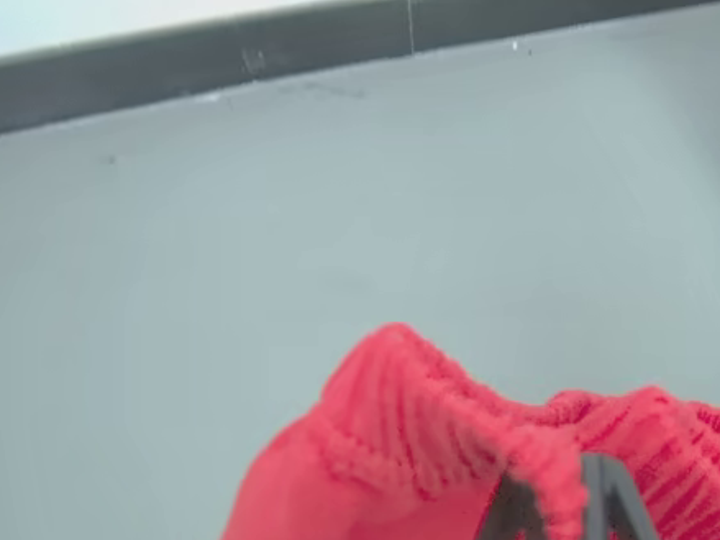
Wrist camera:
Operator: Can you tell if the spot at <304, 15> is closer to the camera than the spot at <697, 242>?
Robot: No
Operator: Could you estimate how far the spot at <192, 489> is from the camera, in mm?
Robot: About 425mm
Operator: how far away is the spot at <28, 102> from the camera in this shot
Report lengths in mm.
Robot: About 607mm
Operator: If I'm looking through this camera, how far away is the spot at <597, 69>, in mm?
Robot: About 601mm
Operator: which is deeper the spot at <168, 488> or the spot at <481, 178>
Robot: The spot at <481, 178>
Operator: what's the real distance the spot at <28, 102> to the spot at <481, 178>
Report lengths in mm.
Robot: About 296mm
